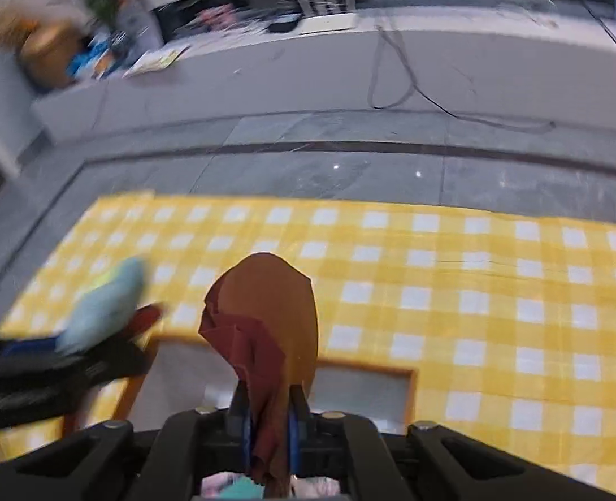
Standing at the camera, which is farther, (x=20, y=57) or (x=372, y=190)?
(x=20, y=57)

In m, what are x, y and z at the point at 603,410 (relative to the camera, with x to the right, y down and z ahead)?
(0.274, 0.135, 0.295)

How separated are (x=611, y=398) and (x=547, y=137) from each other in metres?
1.08

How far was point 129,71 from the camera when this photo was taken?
150.2 cm

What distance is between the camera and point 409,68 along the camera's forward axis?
1.23 meters

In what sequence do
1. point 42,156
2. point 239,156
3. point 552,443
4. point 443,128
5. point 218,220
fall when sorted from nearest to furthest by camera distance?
point 552,443 → point 218,220 → point 443,128 → point 239,156 → point 42,156

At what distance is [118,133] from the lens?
180.9cm

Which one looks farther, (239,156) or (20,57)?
(20,57)

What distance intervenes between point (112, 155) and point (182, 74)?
506 millimetres

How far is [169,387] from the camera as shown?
1.075 ft

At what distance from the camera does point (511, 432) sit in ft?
1.02

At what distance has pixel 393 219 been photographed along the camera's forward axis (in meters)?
0.50

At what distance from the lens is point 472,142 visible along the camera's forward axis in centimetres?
118.6

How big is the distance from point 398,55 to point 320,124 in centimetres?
36.5

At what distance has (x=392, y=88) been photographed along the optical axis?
130.1cm

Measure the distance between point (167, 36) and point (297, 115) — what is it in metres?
0.76

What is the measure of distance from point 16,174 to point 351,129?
1847 millimetres

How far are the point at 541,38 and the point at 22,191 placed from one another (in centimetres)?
226.4

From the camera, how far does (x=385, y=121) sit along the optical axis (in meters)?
1.34

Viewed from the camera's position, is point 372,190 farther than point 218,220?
Yes

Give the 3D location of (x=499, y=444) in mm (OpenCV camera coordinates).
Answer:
(168, 160, 307)

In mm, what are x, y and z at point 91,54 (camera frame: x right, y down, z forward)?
(-962, -932, 1613)

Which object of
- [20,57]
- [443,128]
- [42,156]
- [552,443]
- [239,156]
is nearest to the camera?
[552,443]
